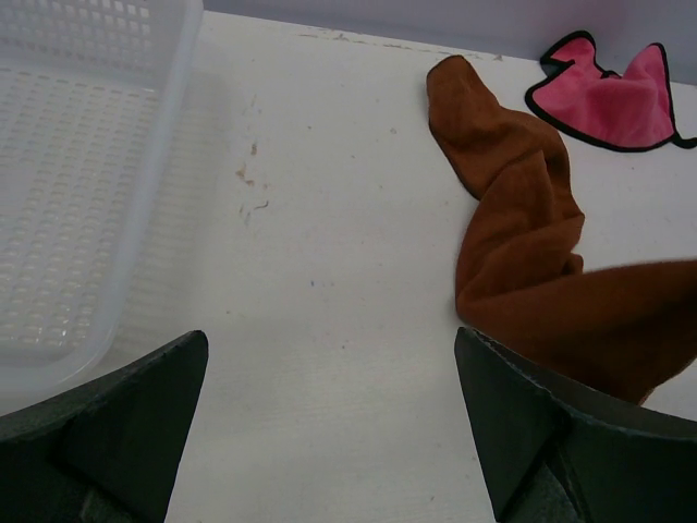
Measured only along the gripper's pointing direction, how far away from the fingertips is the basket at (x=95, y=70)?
~335 millimeters
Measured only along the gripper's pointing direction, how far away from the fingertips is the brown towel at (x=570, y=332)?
~107 millimeters
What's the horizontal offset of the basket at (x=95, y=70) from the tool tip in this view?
243 millimeters left
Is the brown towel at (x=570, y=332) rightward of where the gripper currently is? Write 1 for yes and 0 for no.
1
